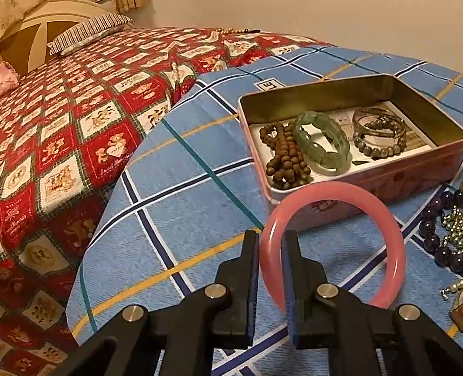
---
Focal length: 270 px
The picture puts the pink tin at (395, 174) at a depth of 6.9 inches.
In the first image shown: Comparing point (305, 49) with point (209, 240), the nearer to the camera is point (209, 240).
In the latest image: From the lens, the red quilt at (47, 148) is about 15.3 inches away.
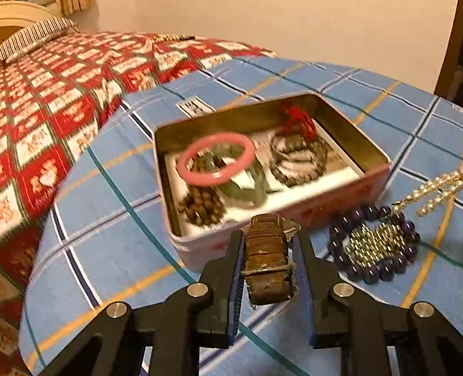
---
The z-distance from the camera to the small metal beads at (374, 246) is 7.8 inches.
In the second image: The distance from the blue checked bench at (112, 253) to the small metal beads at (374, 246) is 8.9 inches.
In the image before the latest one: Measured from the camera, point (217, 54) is 20.3 inches away.
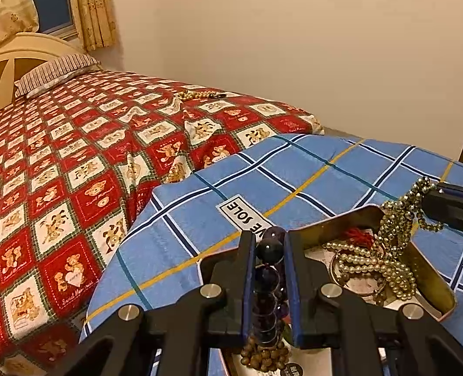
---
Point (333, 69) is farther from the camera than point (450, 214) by 43.1 inches.
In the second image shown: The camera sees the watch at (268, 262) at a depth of 3.9 inches.
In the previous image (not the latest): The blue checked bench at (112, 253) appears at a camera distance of 8.6 inches.
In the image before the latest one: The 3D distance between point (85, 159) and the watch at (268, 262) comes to 11.8 inches.
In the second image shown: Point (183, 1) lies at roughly 62.1 inches from the camera.
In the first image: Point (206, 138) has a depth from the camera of 11.8 inches.
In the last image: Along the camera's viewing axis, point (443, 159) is 13.5 inches out.
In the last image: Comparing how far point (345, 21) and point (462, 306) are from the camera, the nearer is point (462, 306).
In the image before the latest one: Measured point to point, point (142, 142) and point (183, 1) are 71.1 inches apart.
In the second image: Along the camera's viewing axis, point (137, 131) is 13.1 inches out.
